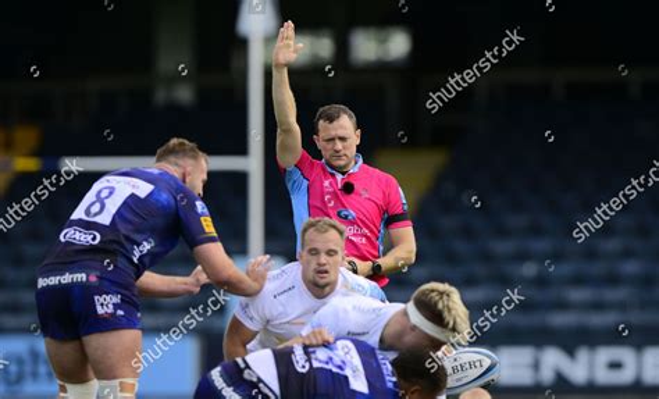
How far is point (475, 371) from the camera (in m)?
15.00
